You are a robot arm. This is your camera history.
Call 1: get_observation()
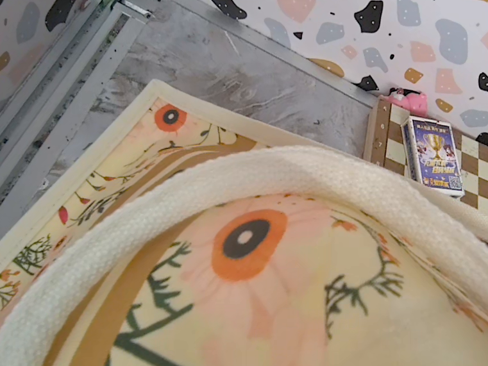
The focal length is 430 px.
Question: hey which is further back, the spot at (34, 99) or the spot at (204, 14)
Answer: The spot at (204, 14) is more distant.

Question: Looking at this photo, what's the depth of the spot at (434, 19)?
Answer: About 0.459m from the camera.

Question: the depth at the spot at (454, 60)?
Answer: Roughly 0.484m.

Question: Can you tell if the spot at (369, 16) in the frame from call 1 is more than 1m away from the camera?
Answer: no

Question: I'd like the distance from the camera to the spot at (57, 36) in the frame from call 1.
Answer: Roughly 0.528m from the viewpoint.

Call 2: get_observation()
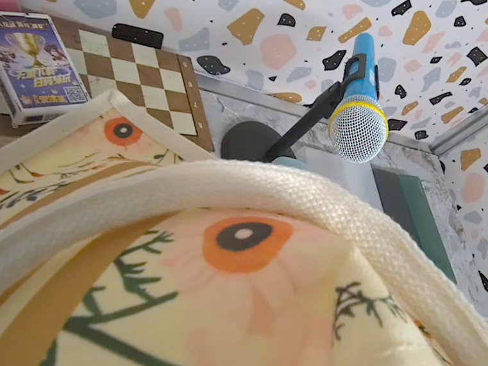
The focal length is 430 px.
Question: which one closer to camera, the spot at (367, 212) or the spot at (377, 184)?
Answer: The spot at (367, 212) is nearer.

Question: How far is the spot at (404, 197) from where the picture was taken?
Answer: It's 0.682m away.

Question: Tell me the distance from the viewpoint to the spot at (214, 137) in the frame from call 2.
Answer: Its depth is about 0.549m.

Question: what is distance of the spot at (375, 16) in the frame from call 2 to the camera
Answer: I'd say 0.575m.

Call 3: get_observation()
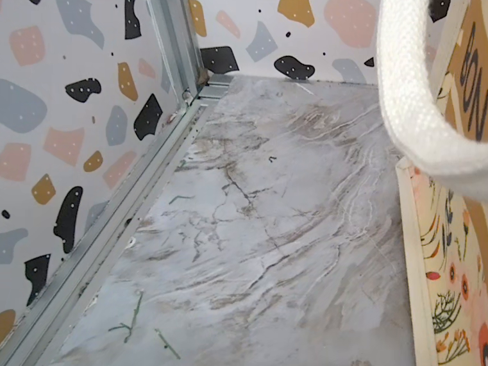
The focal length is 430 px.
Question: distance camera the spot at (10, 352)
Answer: 0.343m or so.

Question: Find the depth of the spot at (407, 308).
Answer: Around 0.257m.

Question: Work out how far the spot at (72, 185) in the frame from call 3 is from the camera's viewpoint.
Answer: Close to 0.418m.

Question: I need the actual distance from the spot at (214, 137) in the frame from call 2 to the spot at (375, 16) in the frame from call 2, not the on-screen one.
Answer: I'd say 0.266m.

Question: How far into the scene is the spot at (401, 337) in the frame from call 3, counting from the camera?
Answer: 0.244m from the camera.

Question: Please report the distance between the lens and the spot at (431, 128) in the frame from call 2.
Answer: Estimated at 0.858m.

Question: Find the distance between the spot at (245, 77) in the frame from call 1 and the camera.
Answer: It's roughly 0.510m from the lens.

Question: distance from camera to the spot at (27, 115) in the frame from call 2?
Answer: The spot at (27, 115) in the frame from call 2 sits about 0.393m away.

